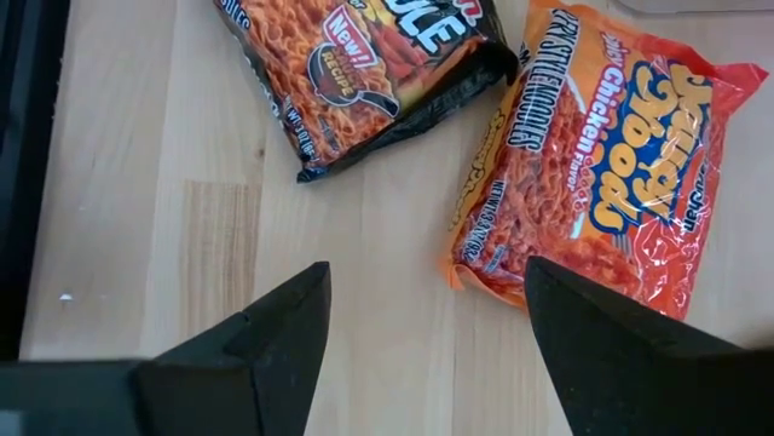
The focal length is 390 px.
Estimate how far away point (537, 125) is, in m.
0.149
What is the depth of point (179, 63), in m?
0.171
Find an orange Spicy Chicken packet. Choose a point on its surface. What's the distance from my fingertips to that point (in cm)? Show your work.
Where the fingertips would meet: at (422, 284), depth: about 10.9 cm
Orange Spicy Chicken packet: at (599, 182), depth: about 15.2 cm
Ahead = object depth - fingertip depth = 15.2 - 10.9 = 4.3 cm
Right of the fingertips: about 7.3 cm
Down from the fingertips: about -3.2 cm
Straight-line distance = sqrt(ahead^2 + right^2 + down^2) = sqrt(4.3^2 + 7.3^2 + (-3.2)^2) = 9.1 cm
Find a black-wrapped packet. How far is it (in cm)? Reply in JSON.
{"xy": [364, 66], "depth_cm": 15.6}
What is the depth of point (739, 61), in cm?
20.3
